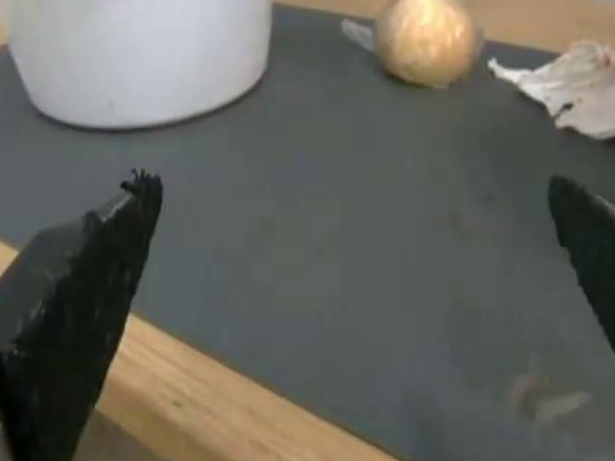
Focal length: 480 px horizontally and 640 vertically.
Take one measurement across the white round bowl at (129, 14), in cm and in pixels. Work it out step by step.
Physical size ≈ 18.1 cm
Opposite edges: (2, 23), (271, 4)
Apparent size = sqrt((271 - 2)^2 + (23 - 4)^2) = 270 px
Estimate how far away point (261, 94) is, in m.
0.391
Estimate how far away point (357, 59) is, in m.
0.450
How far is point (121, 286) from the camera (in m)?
0.104
